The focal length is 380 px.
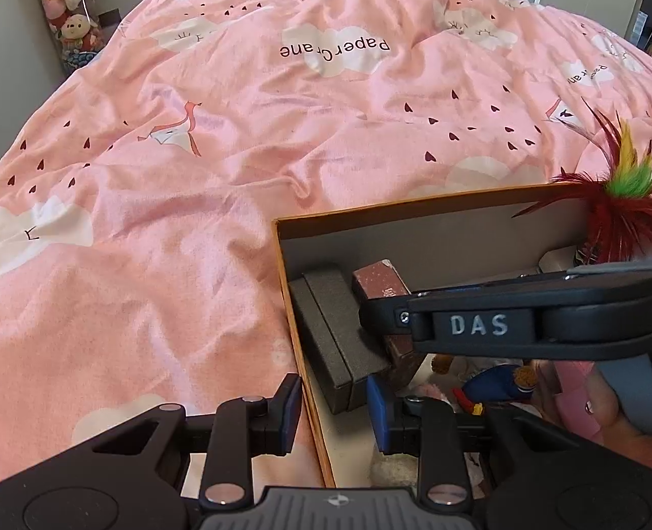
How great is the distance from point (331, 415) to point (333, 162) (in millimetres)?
222

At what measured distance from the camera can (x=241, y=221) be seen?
0.946 ft

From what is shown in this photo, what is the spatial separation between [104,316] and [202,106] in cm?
32.3

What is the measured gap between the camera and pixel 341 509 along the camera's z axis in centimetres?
5.3

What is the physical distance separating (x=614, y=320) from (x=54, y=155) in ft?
1.845

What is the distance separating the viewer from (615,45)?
0.717 metres

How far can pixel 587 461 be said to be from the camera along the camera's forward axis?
56 mm

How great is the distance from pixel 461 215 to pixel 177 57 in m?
0.522

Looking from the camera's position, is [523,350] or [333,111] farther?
[333,111]

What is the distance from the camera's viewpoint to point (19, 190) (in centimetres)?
35.0

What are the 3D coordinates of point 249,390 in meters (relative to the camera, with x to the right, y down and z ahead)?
(-0.046, 0.074, 0.216)

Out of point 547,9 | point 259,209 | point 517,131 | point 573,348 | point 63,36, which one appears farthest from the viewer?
point 63,36

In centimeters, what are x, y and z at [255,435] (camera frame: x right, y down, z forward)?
(-2.0, 4.7, 9.6)

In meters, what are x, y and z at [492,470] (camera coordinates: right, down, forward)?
(0.040, 0.049, 0.075)

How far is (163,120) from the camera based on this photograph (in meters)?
0.437

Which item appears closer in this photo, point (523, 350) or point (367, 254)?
point (523, 350)

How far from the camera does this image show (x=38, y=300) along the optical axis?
21.1 cm

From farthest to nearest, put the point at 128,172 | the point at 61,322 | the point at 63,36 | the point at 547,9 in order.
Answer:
the point at 63,36, the point at 547,9, the point at 128,172, the point at 61,322

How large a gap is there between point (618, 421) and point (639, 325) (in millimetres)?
80

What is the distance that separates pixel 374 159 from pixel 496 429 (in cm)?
29.1

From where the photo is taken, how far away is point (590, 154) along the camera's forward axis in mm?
382

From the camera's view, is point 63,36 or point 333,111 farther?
point 63,36

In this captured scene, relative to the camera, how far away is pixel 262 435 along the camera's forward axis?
0.096 metres
